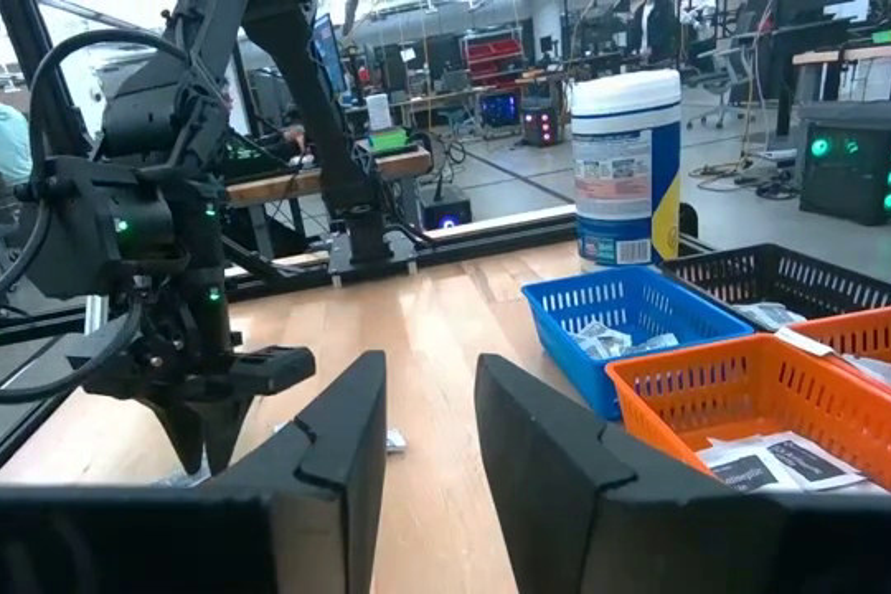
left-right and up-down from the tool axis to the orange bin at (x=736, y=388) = right by 231 mm and down by 129 mm
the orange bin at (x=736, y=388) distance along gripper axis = 223 mm
